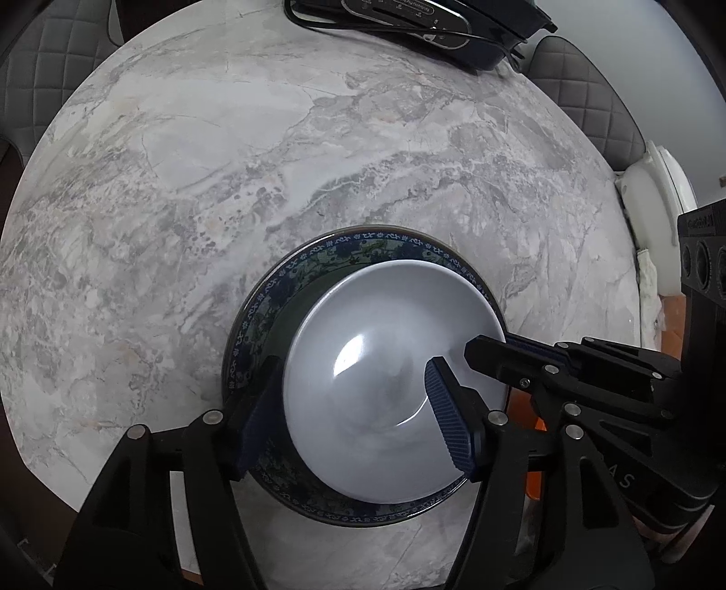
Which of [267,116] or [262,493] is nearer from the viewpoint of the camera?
[262,493]

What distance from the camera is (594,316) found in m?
0.26

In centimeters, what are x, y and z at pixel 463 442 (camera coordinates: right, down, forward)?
(3.4, 4.6, 7.2)

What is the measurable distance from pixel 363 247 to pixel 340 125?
0.13 metres

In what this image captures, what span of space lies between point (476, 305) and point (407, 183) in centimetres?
11.6

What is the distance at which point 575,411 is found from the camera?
0.225 ft

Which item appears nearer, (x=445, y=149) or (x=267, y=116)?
(x=267, y=116)

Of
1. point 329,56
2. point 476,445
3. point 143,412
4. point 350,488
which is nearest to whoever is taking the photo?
point 476,445

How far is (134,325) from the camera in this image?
0.431ft

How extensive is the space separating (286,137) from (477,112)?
228 millimetres

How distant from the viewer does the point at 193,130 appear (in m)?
0.16

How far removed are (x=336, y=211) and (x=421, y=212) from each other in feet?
0.22

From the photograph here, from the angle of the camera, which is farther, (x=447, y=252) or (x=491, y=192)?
(x=491, y=192)

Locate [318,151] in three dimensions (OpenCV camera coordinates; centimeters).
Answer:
(-2.5, -10.2, 18.6)

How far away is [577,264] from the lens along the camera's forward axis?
10.40 inches

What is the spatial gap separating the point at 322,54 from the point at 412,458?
0.34 meters

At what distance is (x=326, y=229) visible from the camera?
0.581ft

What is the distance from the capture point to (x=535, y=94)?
0.34 metres

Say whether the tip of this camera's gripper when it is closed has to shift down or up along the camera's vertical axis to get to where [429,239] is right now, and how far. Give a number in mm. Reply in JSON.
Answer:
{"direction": "up", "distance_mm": 61}

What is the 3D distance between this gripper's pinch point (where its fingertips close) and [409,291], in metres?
0.05

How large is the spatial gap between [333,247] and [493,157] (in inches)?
9.07

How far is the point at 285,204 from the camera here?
172 millimetres

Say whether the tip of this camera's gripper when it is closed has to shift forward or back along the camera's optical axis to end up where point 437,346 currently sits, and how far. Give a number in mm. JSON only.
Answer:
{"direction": "forward", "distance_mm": 26}

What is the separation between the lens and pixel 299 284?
121 mm

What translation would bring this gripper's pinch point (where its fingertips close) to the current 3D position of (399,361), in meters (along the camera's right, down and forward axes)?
(0.026, 0.004, 0.024)

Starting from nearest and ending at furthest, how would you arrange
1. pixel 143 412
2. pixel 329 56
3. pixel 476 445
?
pixel 476 445, pixel 143 412, pixel 329 56

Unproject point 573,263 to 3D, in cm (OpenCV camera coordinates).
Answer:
(26.4, -3.4, 26.1)
